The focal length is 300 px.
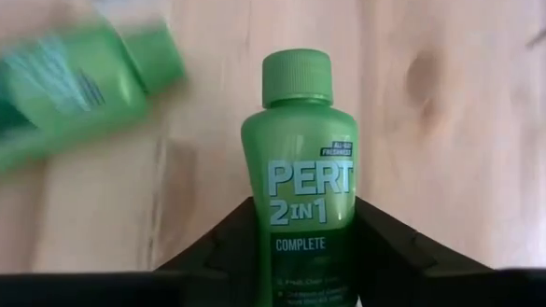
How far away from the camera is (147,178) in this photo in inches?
5.25

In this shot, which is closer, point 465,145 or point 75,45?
point 75,45

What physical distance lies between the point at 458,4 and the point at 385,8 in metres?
0.04

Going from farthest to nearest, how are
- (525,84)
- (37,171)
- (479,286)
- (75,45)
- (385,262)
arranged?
1. (525,84)
2. (37,171)
3. (75,45)
4. (385,262)
5. (479,286)

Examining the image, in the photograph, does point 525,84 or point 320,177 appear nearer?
point 320,177

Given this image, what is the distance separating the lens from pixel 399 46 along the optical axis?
0.485ft

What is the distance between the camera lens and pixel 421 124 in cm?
14.5

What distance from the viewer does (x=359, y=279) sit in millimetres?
86

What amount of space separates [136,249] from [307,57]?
10.6 cm

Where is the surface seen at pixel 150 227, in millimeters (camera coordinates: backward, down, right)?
(-131, 32, -53)

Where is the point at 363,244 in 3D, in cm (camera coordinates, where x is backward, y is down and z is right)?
(-8.3, 2.5, 2.5)

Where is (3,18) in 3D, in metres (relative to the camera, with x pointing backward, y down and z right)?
(-0.139, -0.062, -0.123)

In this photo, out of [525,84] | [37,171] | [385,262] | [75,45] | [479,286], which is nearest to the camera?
[479,286]

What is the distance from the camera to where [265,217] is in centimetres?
8.2

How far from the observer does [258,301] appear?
82 millimetres

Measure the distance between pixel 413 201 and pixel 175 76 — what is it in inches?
4.78

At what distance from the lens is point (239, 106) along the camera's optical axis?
140 millimetres

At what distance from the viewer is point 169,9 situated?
0.470 feet

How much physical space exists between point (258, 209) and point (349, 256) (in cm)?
2.8

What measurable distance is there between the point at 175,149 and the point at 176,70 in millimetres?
35

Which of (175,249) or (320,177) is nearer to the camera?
(320,177)

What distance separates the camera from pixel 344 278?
0.266 feet

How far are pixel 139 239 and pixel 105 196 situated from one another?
0.02 meters
